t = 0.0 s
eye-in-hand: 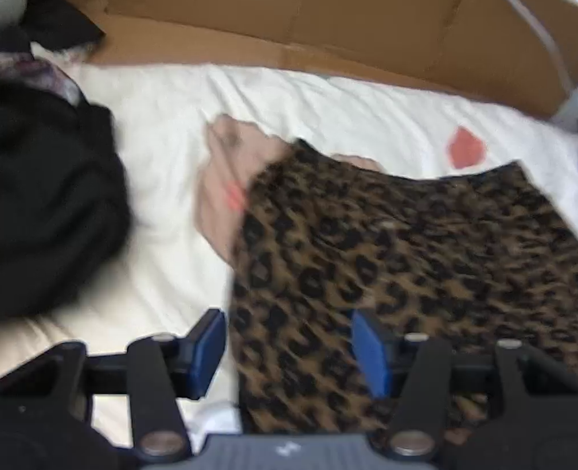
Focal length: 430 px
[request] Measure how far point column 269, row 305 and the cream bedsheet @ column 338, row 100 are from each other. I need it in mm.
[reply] Looks like 290 millimetres.
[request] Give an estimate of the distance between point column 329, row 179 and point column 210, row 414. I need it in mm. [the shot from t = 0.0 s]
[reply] I'd say 240 millimetres.
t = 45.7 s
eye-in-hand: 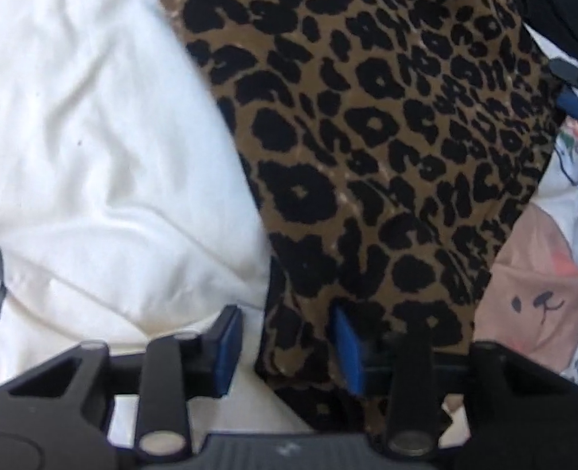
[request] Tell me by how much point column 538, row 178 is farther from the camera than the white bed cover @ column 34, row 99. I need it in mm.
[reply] Approximately 131 millimetres.
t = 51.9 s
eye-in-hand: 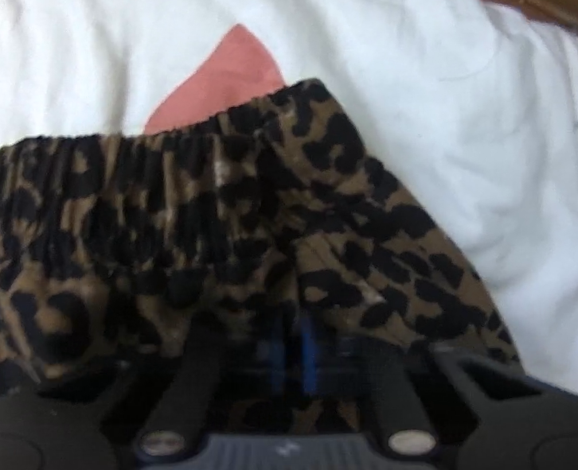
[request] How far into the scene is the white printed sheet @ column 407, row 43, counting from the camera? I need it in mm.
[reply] Somewhere near 178 millimetres.
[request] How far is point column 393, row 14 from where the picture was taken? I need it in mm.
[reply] It's about 178 millimetres away.
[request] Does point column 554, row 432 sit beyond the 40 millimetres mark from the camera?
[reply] Yes.
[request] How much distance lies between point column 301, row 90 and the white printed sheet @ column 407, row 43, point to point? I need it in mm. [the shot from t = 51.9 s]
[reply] About 69 millimetres, straight-line.
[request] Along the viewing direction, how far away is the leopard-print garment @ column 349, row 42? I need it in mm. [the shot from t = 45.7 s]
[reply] Depth: 206 millimetres.
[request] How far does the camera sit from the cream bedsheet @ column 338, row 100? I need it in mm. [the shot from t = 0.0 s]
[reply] Roughly 492 millimetres.
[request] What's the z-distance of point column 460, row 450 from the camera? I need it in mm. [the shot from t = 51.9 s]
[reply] Its depth is about 56 millimetres.
